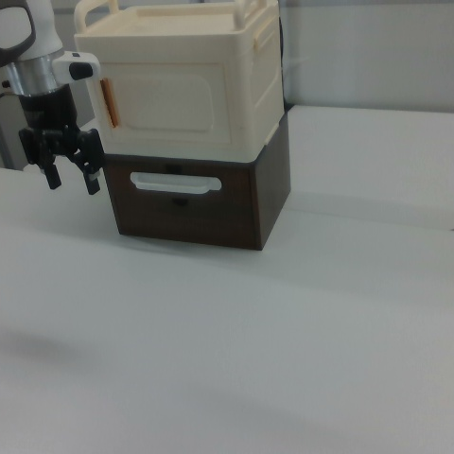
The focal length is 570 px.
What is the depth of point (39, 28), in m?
0.773
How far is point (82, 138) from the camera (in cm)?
84.1
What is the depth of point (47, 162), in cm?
91.6
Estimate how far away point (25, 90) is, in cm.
80.5
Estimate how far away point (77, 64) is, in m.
0.812
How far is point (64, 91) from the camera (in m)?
0.838
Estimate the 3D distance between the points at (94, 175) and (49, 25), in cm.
22.7
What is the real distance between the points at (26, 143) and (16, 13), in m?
0.241
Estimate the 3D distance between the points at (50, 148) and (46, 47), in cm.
16.2
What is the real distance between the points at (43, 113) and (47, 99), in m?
0.022
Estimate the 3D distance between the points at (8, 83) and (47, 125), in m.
0.080
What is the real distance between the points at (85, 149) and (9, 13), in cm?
21.7
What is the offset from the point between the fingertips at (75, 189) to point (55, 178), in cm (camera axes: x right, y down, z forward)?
-3.5, -1.9, 1.1
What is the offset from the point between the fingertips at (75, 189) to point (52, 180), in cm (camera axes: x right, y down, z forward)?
-3.8, -1.6, 0.6
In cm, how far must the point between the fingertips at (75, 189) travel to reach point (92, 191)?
4.5
